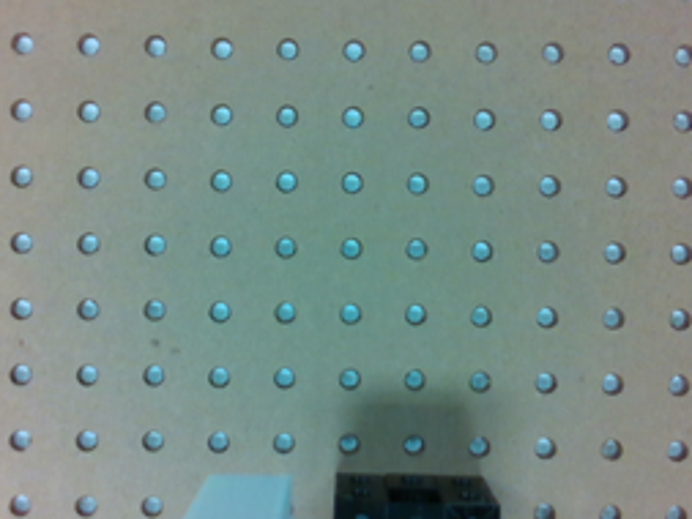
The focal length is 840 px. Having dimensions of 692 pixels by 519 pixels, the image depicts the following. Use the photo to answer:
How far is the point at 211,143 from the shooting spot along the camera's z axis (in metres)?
0.323

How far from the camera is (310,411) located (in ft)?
1.061

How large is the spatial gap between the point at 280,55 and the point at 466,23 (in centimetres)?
7.2

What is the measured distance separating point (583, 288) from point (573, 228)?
0.077 ft

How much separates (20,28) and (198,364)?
14.5cm

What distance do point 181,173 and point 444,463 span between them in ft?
0.496

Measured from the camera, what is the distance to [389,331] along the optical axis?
324 mm

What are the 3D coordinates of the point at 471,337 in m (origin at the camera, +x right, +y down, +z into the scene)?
(0.049, 0.030, 0.325)

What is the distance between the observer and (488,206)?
1.067 ft

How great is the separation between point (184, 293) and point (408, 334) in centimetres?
8.8

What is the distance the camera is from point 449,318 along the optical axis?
32.5 cm

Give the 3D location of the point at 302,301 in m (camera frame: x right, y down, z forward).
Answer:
(-0.017, 0.016, 0.324)

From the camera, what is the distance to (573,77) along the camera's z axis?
0.326 m

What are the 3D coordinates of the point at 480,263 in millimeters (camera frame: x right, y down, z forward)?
(52, 2, 325)

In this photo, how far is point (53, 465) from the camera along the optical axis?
0.322 meters

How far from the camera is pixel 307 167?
0.324 meters

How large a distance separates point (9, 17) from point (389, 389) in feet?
0.666

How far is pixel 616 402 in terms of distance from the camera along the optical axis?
32.6cm
